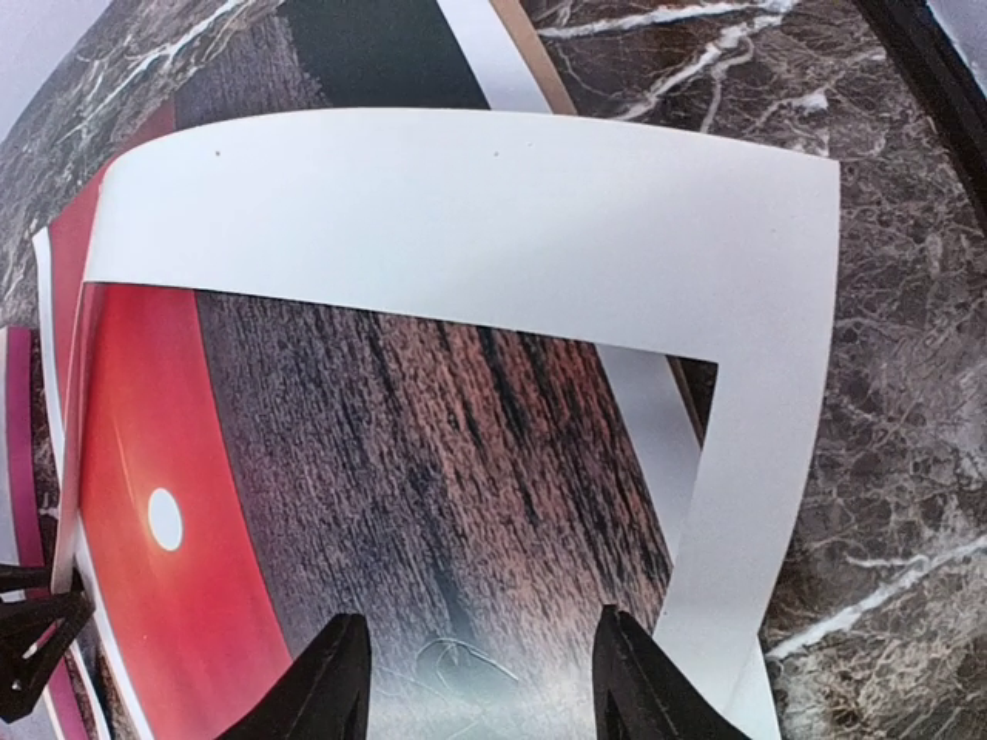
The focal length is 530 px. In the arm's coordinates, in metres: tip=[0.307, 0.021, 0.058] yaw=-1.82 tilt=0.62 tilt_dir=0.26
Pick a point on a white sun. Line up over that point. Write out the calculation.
White sun: at (162, 507)
Spot straight below the gripper: (536, 576)
Offset right in the picture ≈ -0.159 m
Offset up in the picture ≈ 0.004 m
Picture right, in the arm's axes = (cos(yaw), sin(yaw)) = (cos(-1.82), sin(-1.82)) = (-0.247, -0.969)
Picture up, in the arm's axes = (-sin(yaw), cos(yaw)) = (0.969, -0.247)
Move = offset right * picture right + offset up * picture up = -0.159 * (-0.247, -0.969) + 0.004 * (0.969, -0.247) = (0.043, 0.153) m
Goal = tip + move = (0.307, 0.021) + (0.043, 0.153) = (0.350, 0.174) m
Length of the move = sqrt(0.043^2 + 0.153^2) = 0.159 m
Lined up before moving (within 0.02 m)? 0.159 >= 0.02, so no
